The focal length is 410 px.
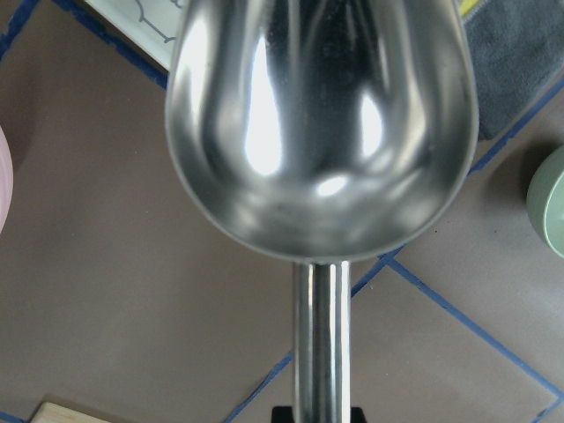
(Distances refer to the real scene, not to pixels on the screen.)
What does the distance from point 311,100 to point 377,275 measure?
35.7cm

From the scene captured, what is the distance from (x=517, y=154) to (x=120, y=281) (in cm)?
42.4

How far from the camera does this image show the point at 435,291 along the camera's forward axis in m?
0.475

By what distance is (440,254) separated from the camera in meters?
0.455

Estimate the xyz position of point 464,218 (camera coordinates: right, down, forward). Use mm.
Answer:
(197, 10, 442)

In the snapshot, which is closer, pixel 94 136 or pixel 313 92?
pixel 313 92

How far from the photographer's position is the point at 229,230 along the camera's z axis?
132 millimetres

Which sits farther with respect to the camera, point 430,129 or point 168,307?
point 168,307

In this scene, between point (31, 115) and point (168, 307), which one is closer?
point (31, 115)

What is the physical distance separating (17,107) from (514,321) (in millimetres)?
585

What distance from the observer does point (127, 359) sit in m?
0.439

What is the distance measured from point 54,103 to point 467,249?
1.426 feet

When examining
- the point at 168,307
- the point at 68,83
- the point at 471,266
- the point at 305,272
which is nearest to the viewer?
the point at 305,272

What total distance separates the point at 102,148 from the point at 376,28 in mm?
289

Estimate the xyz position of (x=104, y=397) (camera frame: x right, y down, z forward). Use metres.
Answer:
(-0.199, 0.208, 0.453)

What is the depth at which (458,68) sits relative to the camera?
0.444 ft

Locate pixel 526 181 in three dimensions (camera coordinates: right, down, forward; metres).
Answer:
(0.262, -0.030, 0.437)

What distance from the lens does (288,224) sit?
12.6cm

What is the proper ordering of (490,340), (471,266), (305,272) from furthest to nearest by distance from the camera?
(490,340)
(471,266)
(305,272)

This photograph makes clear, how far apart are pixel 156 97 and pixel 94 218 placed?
0.125 meters

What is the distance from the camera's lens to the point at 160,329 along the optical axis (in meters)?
0.431

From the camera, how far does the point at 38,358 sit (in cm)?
41.9

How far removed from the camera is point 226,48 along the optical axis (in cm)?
13.2
